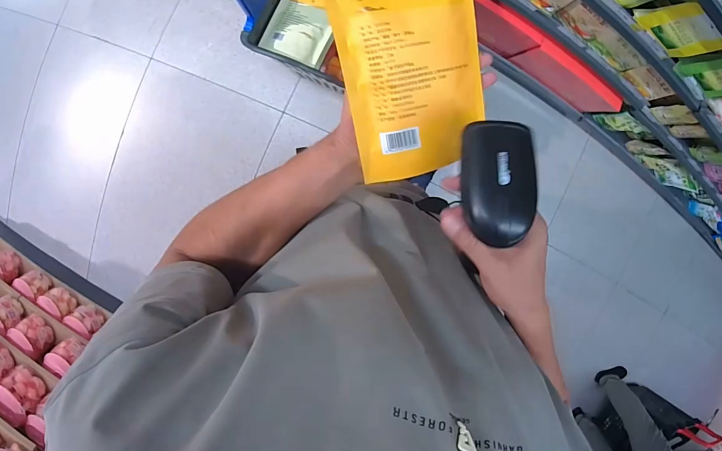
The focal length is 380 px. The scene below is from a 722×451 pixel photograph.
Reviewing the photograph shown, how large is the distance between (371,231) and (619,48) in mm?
970

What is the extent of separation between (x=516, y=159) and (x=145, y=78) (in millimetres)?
1417

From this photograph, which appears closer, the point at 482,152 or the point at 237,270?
the point at 482,152

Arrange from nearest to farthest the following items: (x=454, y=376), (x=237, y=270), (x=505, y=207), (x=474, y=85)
1. (x=454, y=376)
2. (x=505, y=207)
3. (x=474, y=85)
4. (x=237, y=270)

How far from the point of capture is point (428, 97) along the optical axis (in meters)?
0.328

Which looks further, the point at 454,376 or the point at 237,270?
the point at 237,270

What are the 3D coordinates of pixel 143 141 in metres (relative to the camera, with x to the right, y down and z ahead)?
(-0.827, -0.318, 1.261)

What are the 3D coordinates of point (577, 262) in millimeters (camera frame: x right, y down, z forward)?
(987, 171, 1542)

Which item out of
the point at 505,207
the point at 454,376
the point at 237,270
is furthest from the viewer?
the point at 237,270

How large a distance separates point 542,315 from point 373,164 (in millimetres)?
216

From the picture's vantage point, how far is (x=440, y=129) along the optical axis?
350mm

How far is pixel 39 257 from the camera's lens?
4.258ft

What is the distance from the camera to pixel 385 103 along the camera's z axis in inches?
12.78

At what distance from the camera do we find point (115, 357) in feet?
0.563

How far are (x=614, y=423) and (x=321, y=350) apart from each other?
7.554 ft

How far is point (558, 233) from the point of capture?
1486 mm

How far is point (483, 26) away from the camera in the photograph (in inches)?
42.25

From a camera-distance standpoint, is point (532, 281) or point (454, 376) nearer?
point (454, 376)

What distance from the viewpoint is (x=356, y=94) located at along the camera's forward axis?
31.9cm

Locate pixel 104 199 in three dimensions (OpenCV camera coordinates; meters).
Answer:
(-1.046, -0.105, 1.305)

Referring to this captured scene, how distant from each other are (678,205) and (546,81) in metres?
1.045

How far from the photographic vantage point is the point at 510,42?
3.615ft

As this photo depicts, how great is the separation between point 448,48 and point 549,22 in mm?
830
